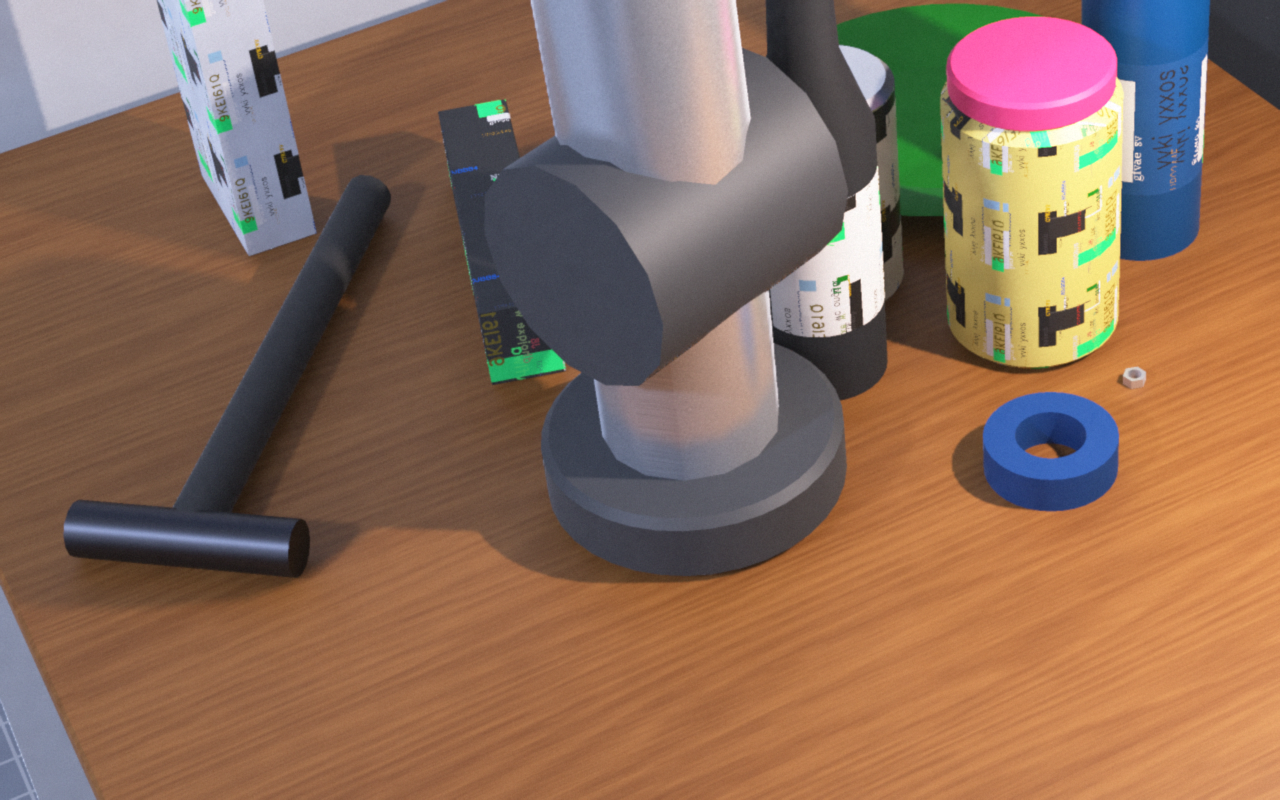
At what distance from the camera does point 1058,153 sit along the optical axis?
1.119 meters

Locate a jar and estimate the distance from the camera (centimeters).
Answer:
(1032,191), 113.2 centimeters

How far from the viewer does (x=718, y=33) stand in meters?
0.994

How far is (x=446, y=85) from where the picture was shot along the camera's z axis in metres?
1.454

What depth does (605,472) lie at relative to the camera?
3.694 feet

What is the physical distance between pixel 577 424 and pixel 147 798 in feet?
0.842

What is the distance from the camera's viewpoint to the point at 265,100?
1.293m

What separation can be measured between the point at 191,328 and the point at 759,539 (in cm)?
35.6

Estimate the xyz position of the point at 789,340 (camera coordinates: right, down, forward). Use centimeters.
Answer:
(7.0, -2.8, 118.4)

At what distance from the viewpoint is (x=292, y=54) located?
4.915 feet

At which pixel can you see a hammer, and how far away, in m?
(243,431), 1.193 m

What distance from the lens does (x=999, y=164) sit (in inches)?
44.38

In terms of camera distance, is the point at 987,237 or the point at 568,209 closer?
the point at 568,209

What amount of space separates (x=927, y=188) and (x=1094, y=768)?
40.4 cm

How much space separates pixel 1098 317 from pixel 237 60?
448 millimetres

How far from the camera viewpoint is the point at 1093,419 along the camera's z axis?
3.751 feet

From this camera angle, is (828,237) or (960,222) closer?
(828,237)

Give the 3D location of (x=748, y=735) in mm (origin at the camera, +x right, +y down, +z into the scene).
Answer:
(45, 139, 1043)
